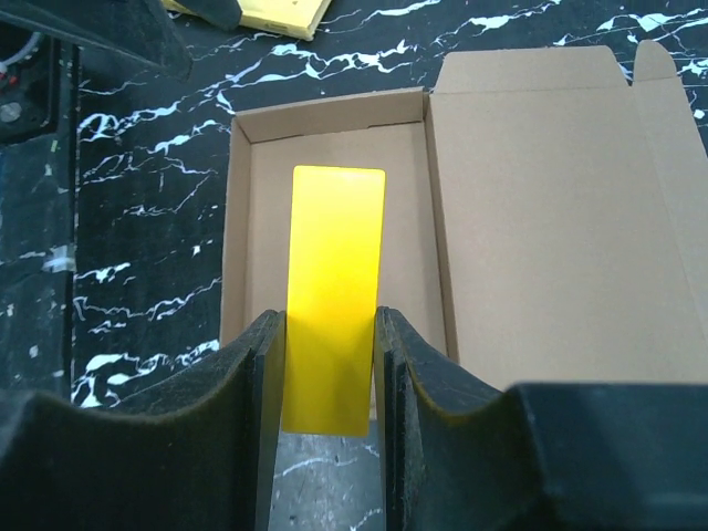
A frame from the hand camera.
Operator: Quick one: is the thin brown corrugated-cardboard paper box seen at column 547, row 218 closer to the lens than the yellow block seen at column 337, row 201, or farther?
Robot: farther
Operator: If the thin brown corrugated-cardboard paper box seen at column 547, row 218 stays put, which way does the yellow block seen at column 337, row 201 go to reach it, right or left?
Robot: right
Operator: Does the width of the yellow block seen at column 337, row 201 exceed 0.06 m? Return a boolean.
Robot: false
